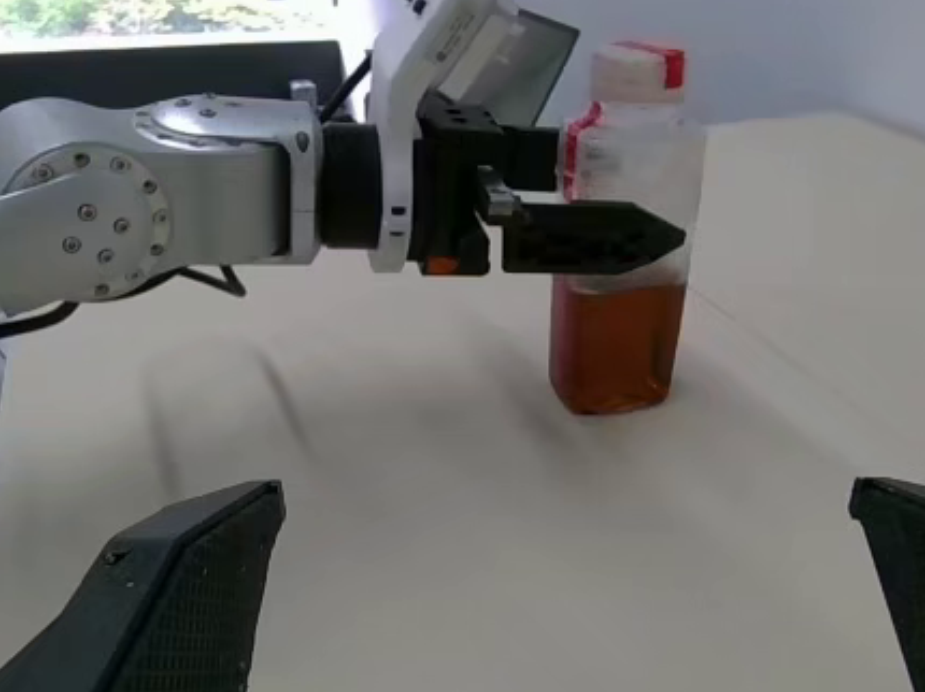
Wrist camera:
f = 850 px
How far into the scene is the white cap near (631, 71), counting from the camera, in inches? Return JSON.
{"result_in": 12.8}

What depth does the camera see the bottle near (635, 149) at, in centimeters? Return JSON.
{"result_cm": 33.6}

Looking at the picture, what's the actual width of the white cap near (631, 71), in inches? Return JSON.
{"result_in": 0.9}

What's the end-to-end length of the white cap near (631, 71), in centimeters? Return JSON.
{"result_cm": 3.5}

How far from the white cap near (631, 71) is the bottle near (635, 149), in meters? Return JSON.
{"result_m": 0.029}

